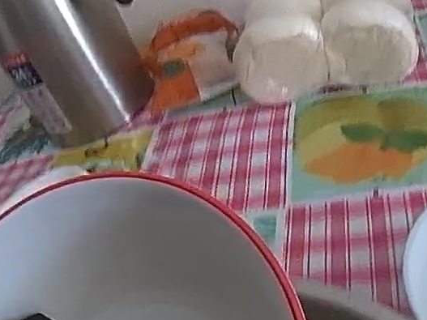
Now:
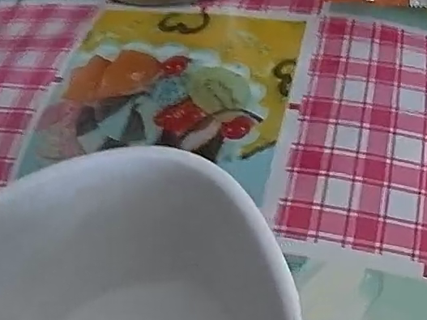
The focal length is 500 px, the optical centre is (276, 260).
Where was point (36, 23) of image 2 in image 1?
[25, 169]
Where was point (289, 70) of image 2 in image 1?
[142, 156]
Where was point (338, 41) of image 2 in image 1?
[167, 133]
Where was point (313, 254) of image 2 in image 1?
hidden
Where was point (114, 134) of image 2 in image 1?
hidden
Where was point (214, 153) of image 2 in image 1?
hidden
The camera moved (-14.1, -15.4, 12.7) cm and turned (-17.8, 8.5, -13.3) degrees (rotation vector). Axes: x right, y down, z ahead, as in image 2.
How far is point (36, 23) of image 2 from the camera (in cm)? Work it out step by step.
In image 1: (25, 169)
Lens distortion: too large to triangulate
Depth ≈ 23.7 cm
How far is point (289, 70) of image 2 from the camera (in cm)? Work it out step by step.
In image 1: (142, 156)
Lens distortion: too large to triangulate
Depth ≈ 21.8 cm
